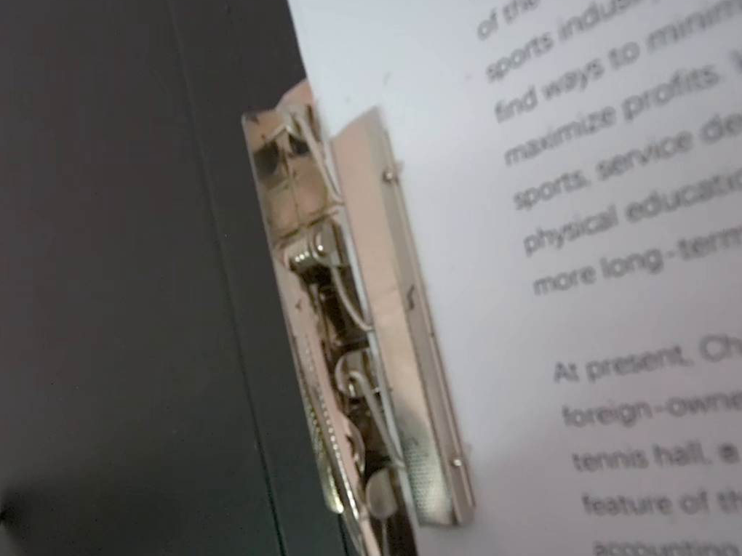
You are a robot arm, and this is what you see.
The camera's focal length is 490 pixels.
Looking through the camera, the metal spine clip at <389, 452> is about 0.09 metres away.
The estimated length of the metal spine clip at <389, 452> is 0.08 metres.
